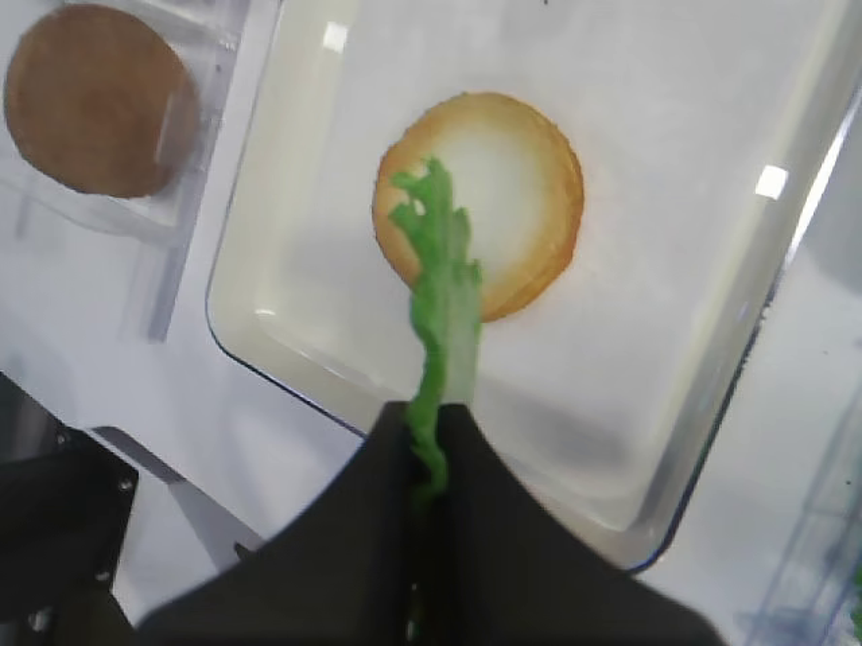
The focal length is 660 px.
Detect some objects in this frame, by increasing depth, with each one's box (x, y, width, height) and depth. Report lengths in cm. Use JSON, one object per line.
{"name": "clear plastic container", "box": [748, 386, 114, 260], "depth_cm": 23.4}
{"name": "white tray", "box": [209, 0, 653, 567], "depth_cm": 24.8}
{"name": "round bread bun", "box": [373, 93, 212, 229], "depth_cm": 26.7}
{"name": "round bread bun", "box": [4, 4, 195, 194], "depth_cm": 33.3}
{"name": "clear plastic container", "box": [0, 0, 248, 246], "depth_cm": 38.6}

